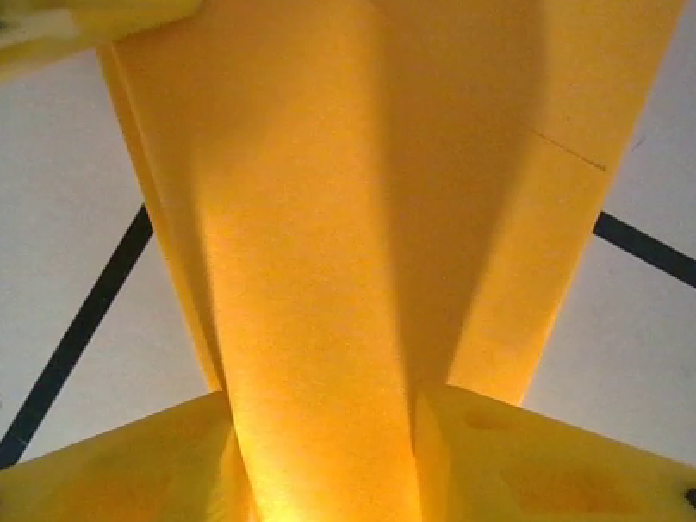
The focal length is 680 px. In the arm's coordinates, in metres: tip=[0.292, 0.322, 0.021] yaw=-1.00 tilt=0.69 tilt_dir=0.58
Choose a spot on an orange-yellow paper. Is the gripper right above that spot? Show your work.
Orange-yellow paper: pixel (379, 133)
Where the gripper would land: (331, 420)
Gap right in the picture ≈ 0.009 m
Gap up in the picture ≈ 0.042 m
Picture right, in the arm's axes = (cos(yaw), sin(yaw)) = (cos(-1.00), sin(-1.00)) = (0.540, -0.841)
Picture up, in the arm's axes = (-sin(yaw), cos(yaw)) = (0.841, 0.540)
Move = gap right × picture right + gap up × picture up = 0.009 × (0.540, -0.841) + 0.042 × (0.841, 0.540) = (0.040, 0.015) m
New position = tip + move = (0.292, 0.322) + (0.040, 0.015) = (0.332, 0.337) m
Length of the move = √(0.040² + 0.015²) = 0.043 m
Lined up (within 0.02 m)? 0.043 ≥ 0.02, so no
